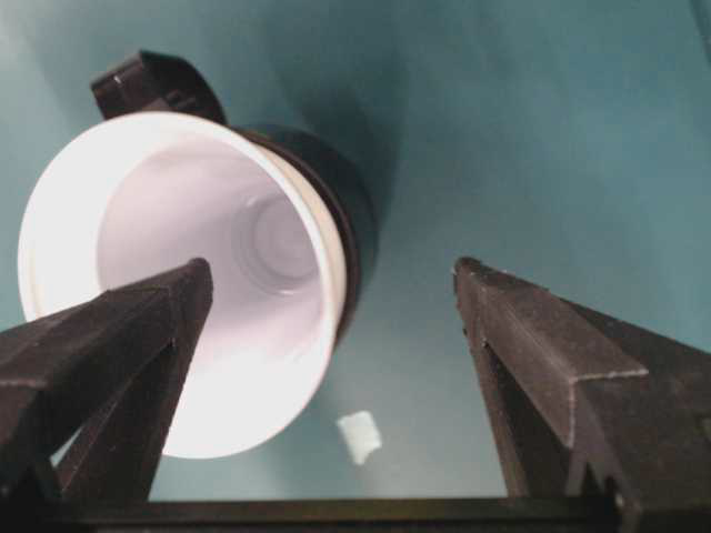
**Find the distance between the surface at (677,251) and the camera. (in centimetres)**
24.3 cm

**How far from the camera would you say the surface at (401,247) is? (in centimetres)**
25.5 cm

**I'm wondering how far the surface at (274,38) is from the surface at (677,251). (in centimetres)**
15.3 cm

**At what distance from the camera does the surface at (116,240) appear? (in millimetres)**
201 mm

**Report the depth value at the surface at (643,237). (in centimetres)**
24.3 cm

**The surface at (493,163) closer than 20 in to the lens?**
yes

